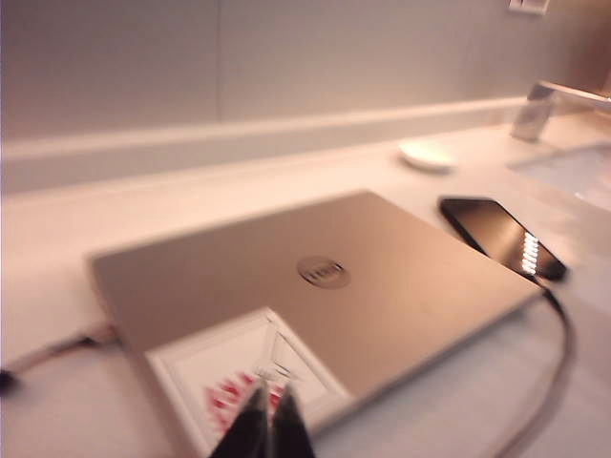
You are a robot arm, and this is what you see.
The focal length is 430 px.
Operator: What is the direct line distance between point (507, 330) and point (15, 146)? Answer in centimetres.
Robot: 49.7 centimetres
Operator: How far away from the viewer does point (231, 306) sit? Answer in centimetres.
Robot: 31.8 centimetres
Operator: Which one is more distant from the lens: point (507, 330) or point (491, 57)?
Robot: Point (491, 57)
